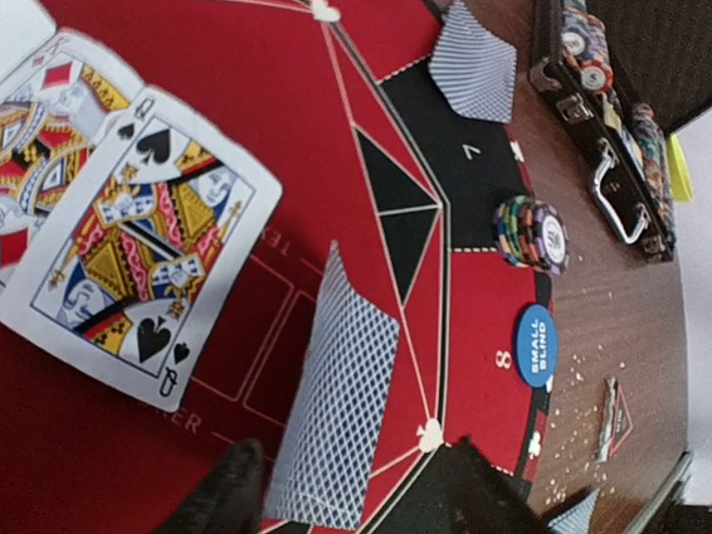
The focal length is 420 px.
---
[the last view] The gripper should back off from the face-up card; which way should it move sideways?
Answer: Right
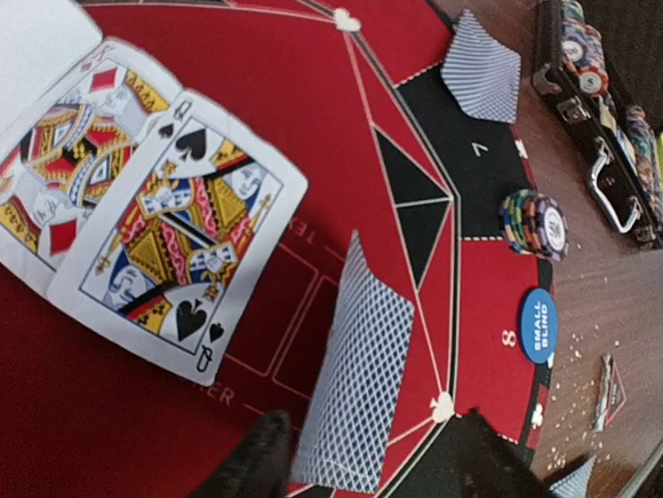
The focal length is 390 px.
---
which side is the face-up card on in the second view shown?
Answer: Left
